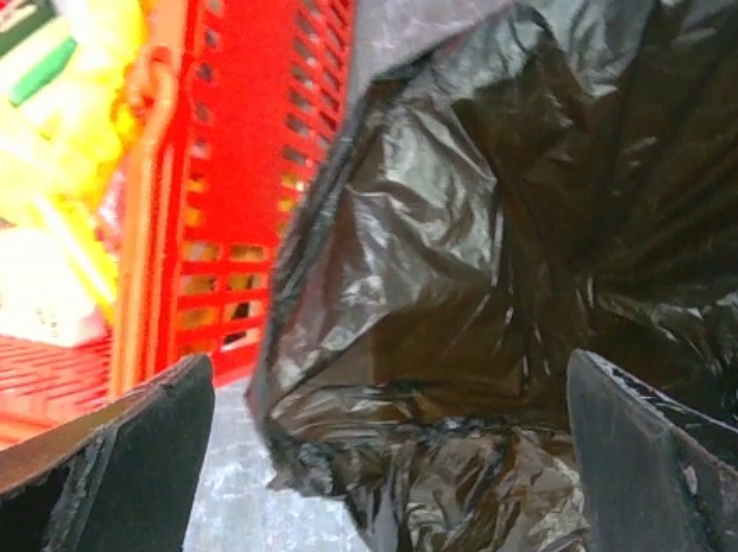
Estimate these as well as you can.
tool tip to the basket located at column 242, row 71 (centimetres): 22.3
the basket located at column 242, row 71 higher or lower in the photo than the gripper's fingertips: higher
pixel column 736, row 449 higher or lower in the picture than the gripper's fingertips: lower
